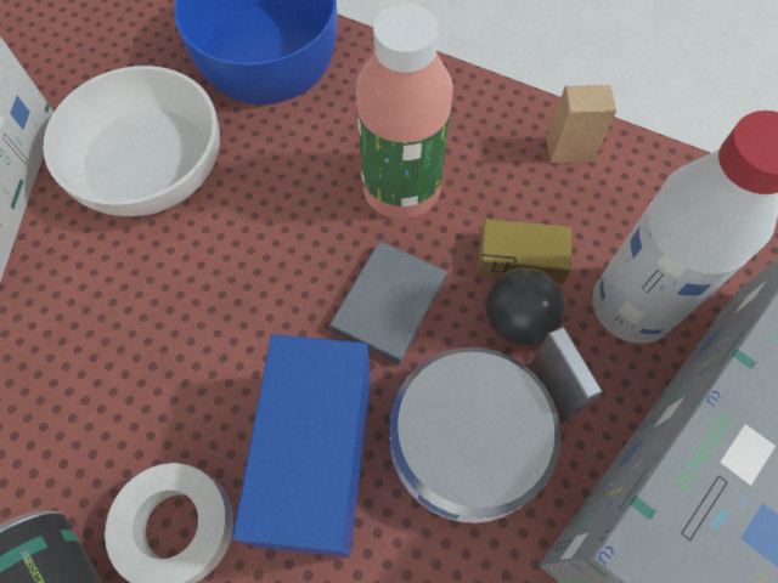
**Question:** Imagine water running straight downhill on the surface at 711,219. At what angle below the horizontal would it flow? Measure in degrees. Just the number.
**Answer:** 69

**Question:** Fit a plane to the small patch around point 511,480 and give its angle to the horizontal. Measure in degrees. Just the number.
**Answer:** 0

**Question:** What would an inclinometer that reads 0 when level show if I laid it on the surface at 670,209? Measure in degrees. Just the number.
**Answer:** 69

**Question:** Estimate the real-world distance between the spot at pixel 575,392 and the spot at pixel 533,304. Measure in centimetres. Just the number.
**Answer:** 5

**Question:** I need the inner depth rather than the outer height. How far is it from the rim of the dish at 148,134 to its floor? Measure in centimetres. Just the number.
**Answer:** 3

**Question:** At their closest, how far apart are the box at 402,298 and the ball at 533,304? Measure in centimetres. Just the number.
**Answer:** 3

